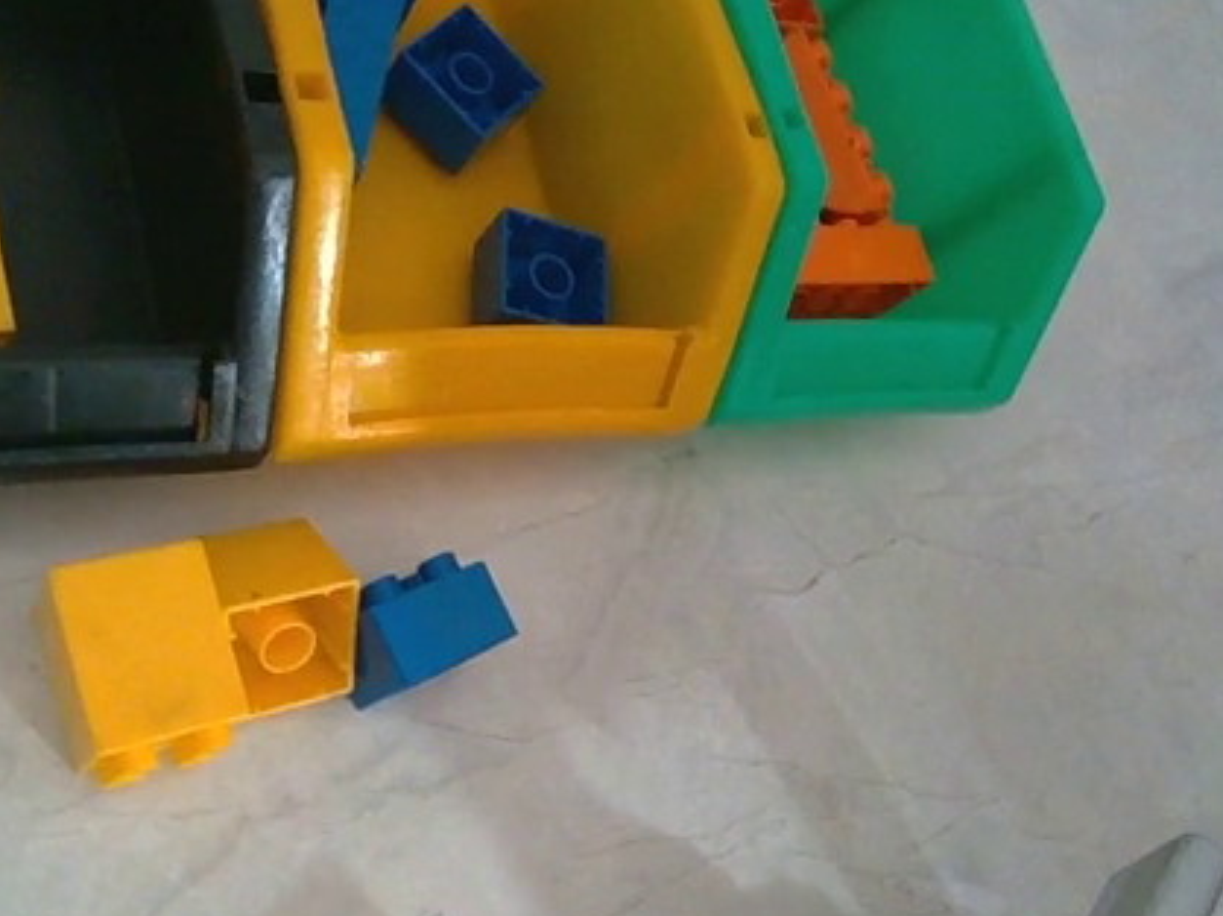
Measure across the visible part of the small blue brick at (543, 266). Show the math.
Physical size ≈ 3.6 cm
Endpoints: (475, 266), (607, 266)
Size in pixels = 607 - 475 = 132 px
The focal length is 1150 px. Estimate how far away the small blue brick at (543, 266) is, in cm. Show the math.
Distance from the camera = focal length · physical size / size in pixels = 1150 · 3.6 / 132 = 31.4 cm
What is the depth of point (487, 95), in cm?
32.1
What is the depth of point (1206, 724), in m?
0.403
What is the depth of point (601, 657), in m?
0.307
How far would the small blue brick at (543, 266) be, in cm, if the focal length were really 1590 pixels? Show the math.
Distance from the camera = focal length · physical size / size in pixels = 1590 · 3.6 / 132 = 43.4 cm
